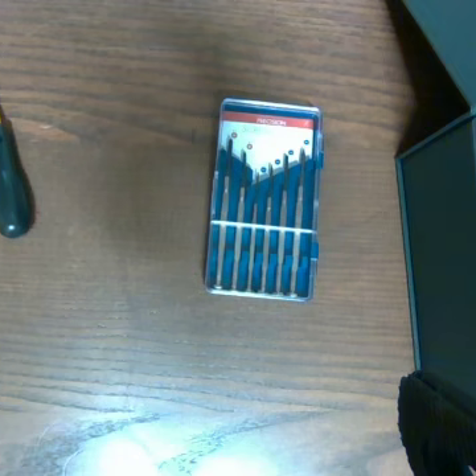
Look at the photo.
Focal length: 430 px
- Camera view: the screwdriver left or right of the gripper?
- left
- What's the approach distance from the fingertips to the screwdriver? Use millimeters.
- about 192 millimetres
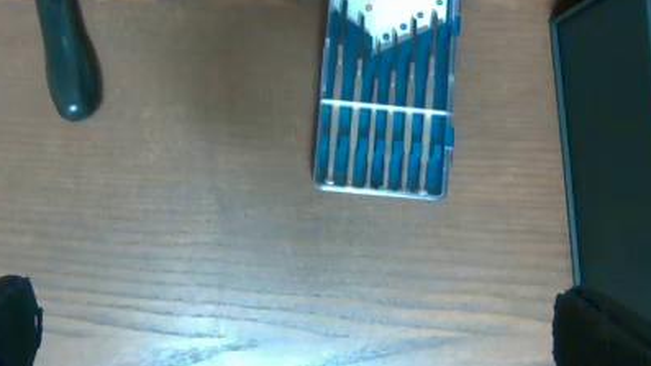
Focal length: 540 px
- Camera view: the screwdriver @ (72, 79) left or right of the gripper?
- left
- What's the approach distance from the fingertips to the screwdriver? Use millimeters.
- about 181 millimetres
